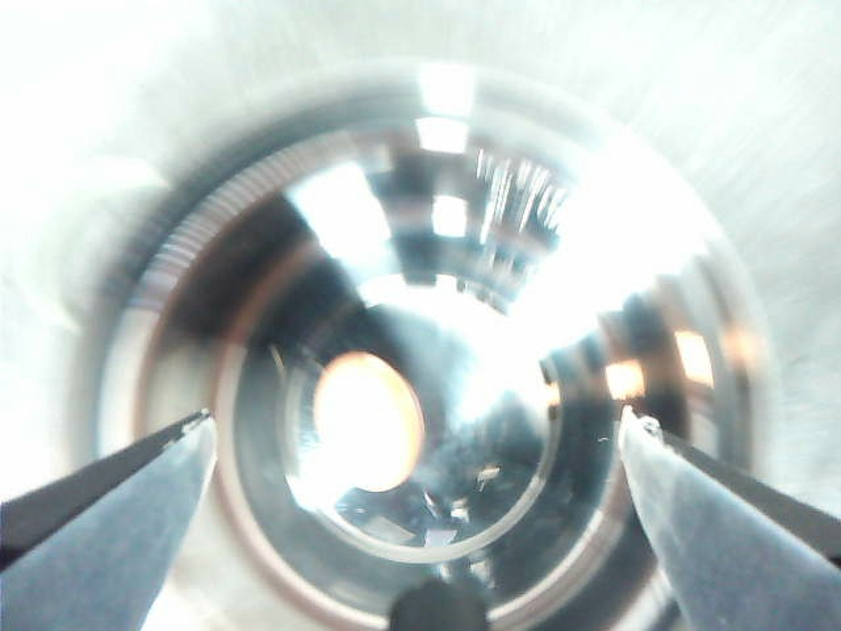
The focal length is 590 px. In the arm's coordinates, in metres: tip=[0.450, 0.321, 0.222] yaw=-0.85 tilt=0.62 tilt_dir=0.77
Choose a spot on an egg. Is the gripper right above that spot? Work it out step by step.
Egg: pixel (369, 421)
Where the gripper would land: (439, 447)
Error right in the picture ≈ -0.035 m
Error up in the picture ≈ 0.012 m
Picture right, in the arm's axes = (cos(yaw), sin(yaw)) = (cos(-0.85), sin(-0.85)) = (0.660, -0.751)
Picture up, in the arm's axes = (-sin(yaw), cos(yaw)) = (0.751, 0.660)
Move = error right · picture right + error up · picture up = -0.035 · (0.660, -0.751) + 0.012 · (0.751, 0.660) = (-0.014, 0.034) m
Target = tip + move = (0.450, 0.321) + (-0.014, 0.034) = (0.436, 0.355) m
Distance to move = √((-0.014)² + 0.034²) = 0.037 m
Lined up (within 0.02 m)? 0.037 ≥ 0.02, so no
